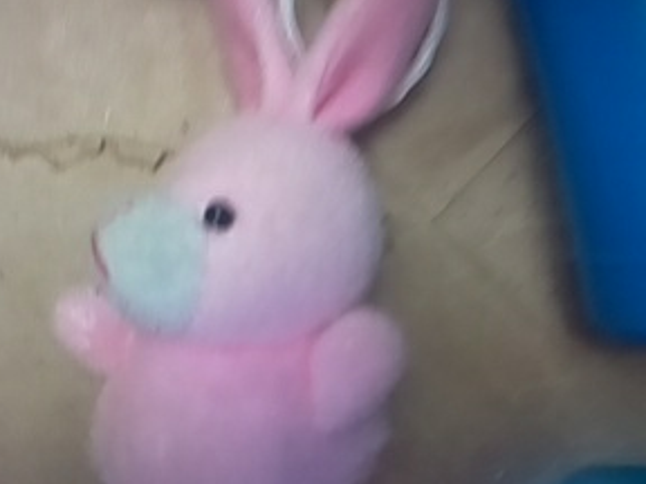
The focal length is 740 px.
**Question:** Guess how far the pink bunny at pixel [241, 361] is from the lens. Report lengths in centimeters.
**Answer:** 9.7

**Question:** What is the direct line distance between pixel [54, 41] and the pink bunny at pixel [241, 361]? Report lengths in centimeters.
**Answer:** 6.8

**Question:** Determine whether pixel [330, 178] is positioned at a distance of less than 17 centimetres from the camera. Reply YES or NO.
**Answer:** YES.

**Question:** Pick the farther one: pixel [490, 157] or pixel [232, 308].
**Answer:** pixel [490, 157]

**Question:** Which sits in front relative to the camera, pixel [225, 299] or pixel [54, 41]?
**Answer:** pixel [225, 299]

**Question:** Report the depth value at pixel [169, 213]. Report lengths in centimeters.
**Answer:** 9.4

